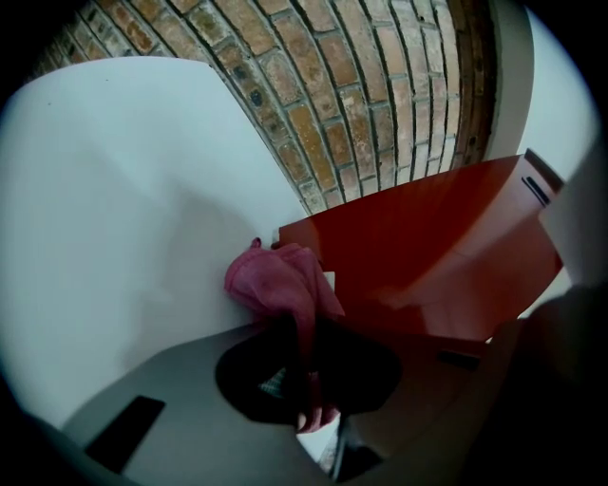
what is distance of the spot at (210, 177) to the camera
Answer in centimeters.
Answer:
Around 11.6 centimeters
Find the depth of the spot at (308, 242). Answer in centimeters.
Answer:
Around 16.1 centimeters
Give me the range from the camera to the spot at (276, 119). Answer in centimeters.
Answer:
Around 23.9 centimeters
